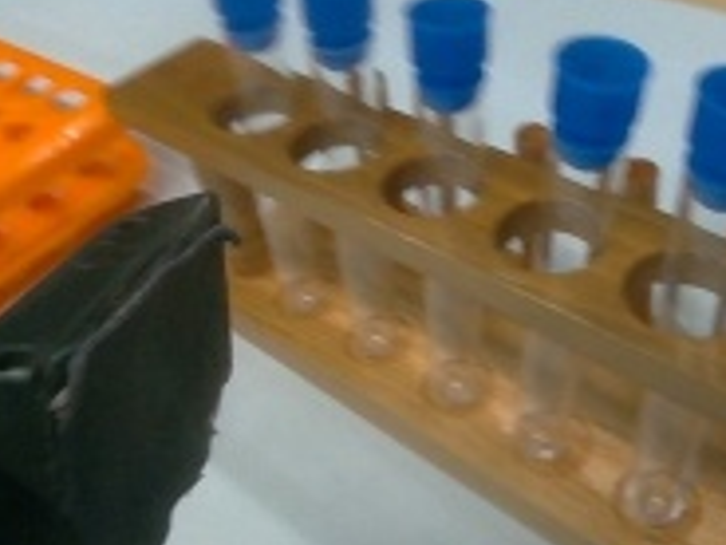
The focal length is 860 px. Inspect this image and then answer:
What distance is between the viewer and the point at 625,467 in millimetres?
205

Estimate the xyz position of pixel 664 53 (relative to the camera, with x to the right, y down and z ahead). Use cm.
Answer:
(13.2, -9.5, 35.5)

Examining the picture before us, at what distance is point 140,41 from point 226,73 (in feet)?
0.776

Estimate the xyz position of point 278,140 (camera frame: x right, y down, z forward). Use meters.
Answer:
(-0.020, -0.032, 0.207)

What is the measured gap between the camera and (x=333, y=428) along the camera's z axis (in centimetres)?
25.1

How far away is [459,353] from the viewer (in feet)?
0.731

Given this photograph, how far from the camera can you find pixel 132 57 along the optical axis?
1.436 ft

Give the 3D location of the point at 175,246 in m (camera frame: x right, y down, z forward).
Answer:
(-0.018, -0.003, 0.086)

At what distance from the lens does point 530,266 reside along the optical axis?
0.169 meters

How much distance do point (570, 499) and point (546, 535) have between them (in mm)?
14

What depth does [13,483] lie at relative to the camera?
69 millimetres

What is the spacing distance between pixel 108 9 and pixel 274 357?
11.56 inches

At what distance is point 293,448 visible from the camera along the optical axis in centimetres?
24.9

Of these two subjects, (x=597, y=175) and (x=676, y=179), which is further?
(x=676, y=179)

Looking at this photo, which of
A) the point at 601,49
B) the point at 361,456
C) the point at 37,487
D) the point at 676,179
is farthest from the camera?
the point at 676,179

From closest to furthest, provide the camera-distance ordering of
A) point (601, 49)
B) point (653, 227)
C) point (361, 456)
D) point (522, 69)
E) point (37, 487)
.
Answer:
point (37, 487)
point (601, 49)
point (653, 227)
point (361, 456)
point (522, 69)

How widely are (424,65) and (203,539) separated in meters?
0.142

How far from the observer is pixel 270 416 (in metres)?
0.259

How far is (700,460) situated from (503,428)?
49 mm

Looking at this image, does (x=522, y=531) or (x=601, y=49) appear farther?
(x=522, y=531)

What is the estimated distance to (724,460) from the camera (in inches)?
7.93

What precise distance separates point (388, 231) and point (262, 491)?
3.87 inches

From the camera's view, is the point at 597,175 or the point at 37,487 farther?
the point at 597,175
